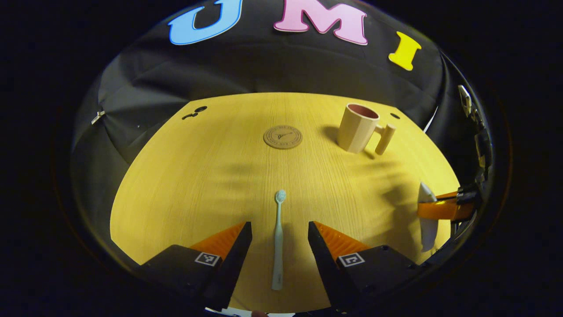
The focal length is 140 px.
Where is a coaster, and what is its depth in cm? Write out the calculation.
Position in the image: (283, 136)
Edges: (262, 137), (302, 137)
Span in pixels = 302 - 262 = 40 px
Physical span ~ 9.5 cm
Depth = focal length * physical span / span in pixels = 140 * 9.5 / 40 = 33.2 cm
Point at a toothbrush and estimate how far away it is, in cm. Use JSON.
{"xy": [277, 240], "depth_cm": 16.4}
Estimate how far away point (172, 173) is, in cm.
24.1
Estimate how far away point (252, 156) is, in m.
0.284
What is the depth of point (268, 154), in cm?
28.9
